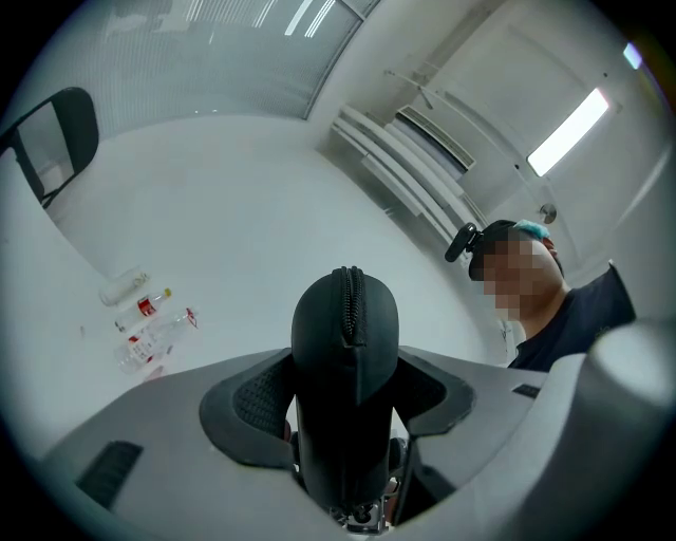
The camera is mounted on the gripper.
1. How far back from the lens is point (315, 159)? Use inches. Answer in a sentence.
Along the camera's viewing axis, point (315, 159) is 58.4 inches out.
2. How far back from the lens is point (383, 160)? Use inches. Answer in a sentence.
Along the camera's viewing axis, point (383, 160) is 53.6 inches out.
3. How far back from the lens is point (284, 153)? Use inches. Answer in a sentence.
Along the camera's viewing axis, point (284, 153) is 49.7 inches out.
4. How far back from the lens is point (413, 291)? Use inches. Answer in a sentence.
Along the camera's viewing axis, point (413, 291) is 43.8 inches out.
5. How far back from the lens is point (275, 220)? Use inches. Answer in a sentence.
Along the camera's viewing axis, point (275, 220) is 32.3 inches out.
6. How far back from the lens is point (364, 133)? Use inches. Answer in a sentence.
Along the camera's viewing axis, point (364, 133) is 53.5 inches out.
